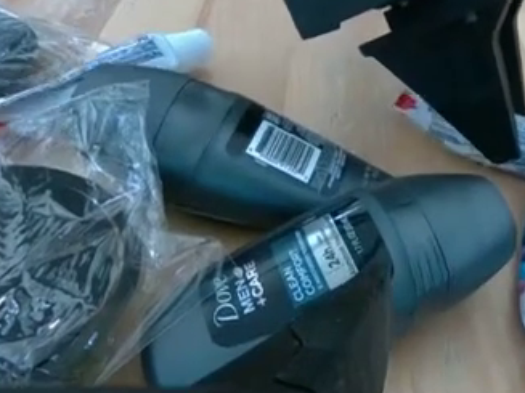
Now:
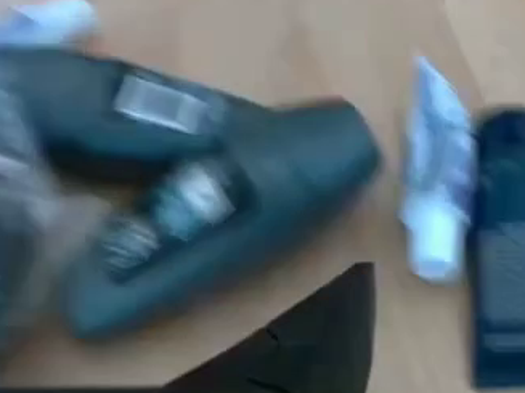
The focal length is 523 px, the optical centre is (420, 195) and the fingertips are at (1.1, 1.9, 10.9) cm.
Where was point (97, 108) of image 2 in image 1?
[220, 143]
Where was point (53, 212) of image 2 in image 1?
[159, 245]
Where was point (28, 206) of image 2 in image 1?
[136, 233]
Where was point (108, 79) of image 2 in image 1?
[237, 114]
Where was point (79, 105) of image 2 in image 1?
[202, 136]
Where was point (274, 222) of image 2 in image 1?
[397, 297]
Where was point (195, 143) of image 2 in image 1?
[317, 197]
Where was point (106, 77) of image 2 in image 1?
[236, 112]
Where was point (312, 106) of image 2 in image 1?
[451, 177]
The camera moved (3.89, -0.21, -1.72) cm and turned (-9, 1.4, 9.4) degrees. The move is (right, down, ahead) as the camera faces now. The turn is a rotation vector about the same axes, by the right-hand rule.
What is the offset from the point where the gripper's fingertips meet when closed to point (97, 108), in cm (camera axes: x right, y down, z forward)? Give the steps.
In image 1: (220, 143)
Lens distortion: small
Corrected for the turn = (220, 143) rotated by (9, -1.4, -9.4) degrees = (187, 94)
Parallax in x = 187 - 97 = 90 px
Pixels from centre = 187 - 420 = -233 px
Depth = (focal length * move right - pixels from centre * move ahead) / parallax = (523 * 3.89 - (-233) * (-1.72)) / 90 = (2034.47 - 400.76) / 90 = 1633.71 / 90 = 18.2 cm
Right of the camera = (x - centre x) * depth / focal length = (97 - 420) * 18.2 / 523 = -11.2 cm
Down from the camera = (y - centre y) * depth / focal length = (108 - 195) * 18.2 / 523 = -3.0 cm
Offset = (right, down, depth) - fingertips = (-11.2, -3.0, 18.2) - (1.1, 1.9, 10.9) = (-12.3, -4.9, 7.3) cm
Between the fingers? no
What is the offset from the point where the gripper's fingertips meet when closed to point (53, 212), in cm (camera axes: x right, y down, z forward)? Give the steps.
In image 1: (159, 245)
Lens distortion: small
Corrected for the turn = (159, 245) rotated by (9, -1.4, -9.4) degrees = (150, 206)
Parallax in x = 150 - 53 = 97 px
Pixels from centre = 150 - 420 = -270 px
Depth = (focal length * move right - pixels from centre * move ahead) / parallax = (523 * 3.89 - (-270) * (-1.72)) / 97 = (2034.47 - 464.4) / 97 = 1570.07 / 97 = 16.2 cm
Right of the camera = (x - centre x) * depth / focal length = (53 - 420) * 16.2 / 523 = -11.4 cm
Down from the camera = (y - centre y) * depth / focal length = (212 - 195) * 16.2 / 523 = 0.5 cm
Offset = (right, down, depth) - fingertips = (-11.4, 0.5, 16.2) - (1.1, 1.9, 10.9) = (-12.5, -1.4, 5.3) cm
Between the fingers? no
